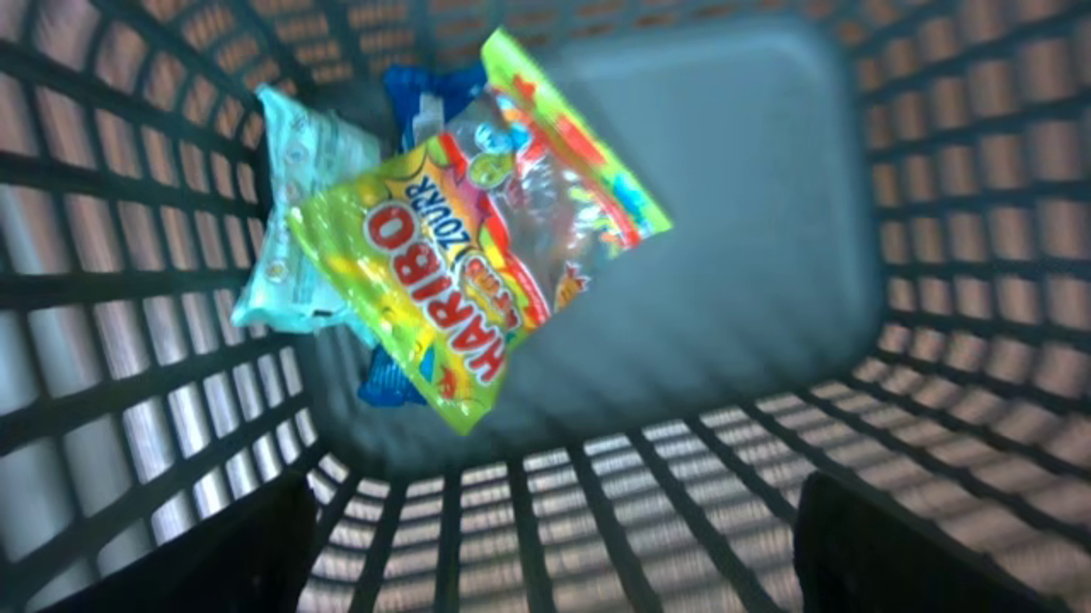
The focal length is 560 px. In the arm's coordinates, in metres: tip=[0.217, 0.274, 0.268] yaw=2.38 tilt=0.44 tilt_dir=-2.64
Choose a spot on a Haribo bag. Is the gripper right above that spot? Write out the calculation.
Haribo bag: at (461, 256)
Going straight down, the gripper lands at: (494, 356)
Error right in the image ≈ -0.018 m
Error up in the image ≈ 0.051 m
Image right, in the arm's axes = (cos(yaw), sin(yaw)) = (cos(2.38), sin(2.38)) = (-0.724, 0.690)
Image up, in the arm's axes = (-sin(yaw), cos(yaw)) = (-0.690, -0.724)
Move = error right * image right + error up * image up = -0.018 * (-0.724, 0.690) + 0.051 * (-0.690, -0.724) = (-0.022, -0.049) m
New position = tip + move = (0.217, 0.274) + (-0.022, -0.049) = (0.195, 0.225) m
Distance to move = sqrt((-0.022)^2 + (-0.049)^2) = 0.054 m
Lined up (within 0.02 m)? 0.054 >= 0.02, so no
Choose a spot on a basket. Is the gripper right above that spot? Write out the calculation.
Basket: at (955, 203)
Going straight down, the gripper lands at: (494, 356)
Error right in the image ≈ 0.240 m
Error up in the image ≈ 0.083 m
Image right, in the arm's axes = (cos(yaw), sin(yaw)) = (cos(2.38), sin(2.38)) = (-0.724, 0.690)
Image up, in the arm's axes = (-sin(yaw), cos(yaw)) = (-0.690, -0.724)
Move = error right * image right + error up * image up = 0.240 * (-0.724, 0.690) + 0.083 * (-0.690, -0.724) = (-0.231, 0.106) m
New position = tip + move = (0.217, 0.274) + (-0.231, 0.106) = (-0.014, 0.380) m
Distance to move = sqrt((-0.231)^2 + 0.106^2) = 0.254 m
Lined up (within 0.02 m)? 0.254 >= 0.02, so no
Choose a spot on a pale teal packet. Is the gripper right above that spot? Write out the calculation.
Pale teal packet: at (280, 222)
Going straight down, the gripper lands at: (494, 356)
Error right in the image ≈ -0.104 m
Error up in the image ≈ 0.067 m
Image right, in the arm's axes = (cos(yaw), sin(yaw)) = (cos(2.38), sin(2.38)) = (-0.724, 0.690)
Image up, in the arm's axes = (-sin(yaw), cos(yaw)) = (-0.690, -0.724)
Move = error right * image right + error up * image up = -0.104 * (-0.724, 0.690) + 0.067 * (-0.690, -0.724) = (0.029, -0.120) m
New position = tip + move = (0.217, 0.274) + (0.029, -0.120) = (0.246, 0.154) m
Distance to move = sqrt(0.029^2 + (-0.120)^2) = 0.123 m
Lined up (within 0.02 m)? 0.123 >= 0.02, so no
